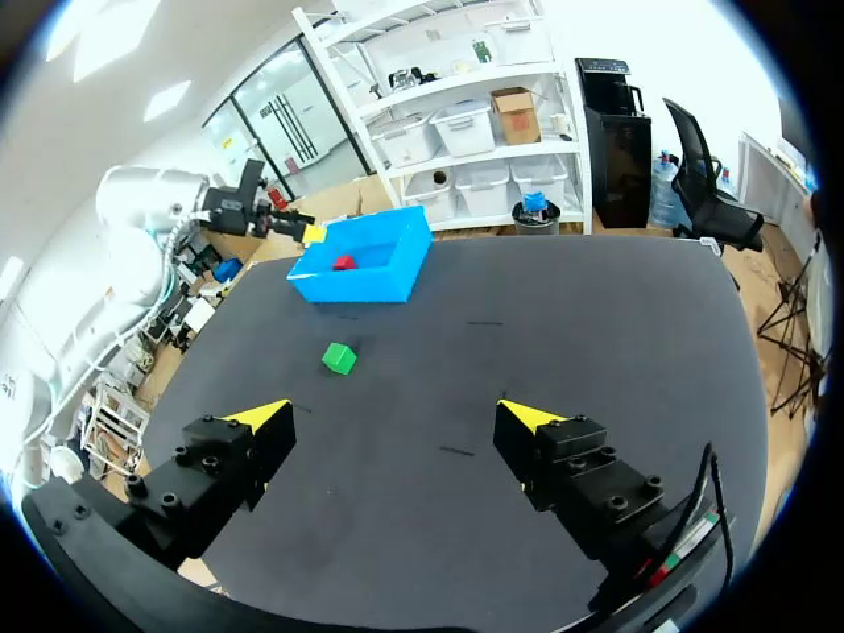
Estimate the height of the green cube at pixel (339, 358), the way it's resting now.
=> 2.7 centimetres
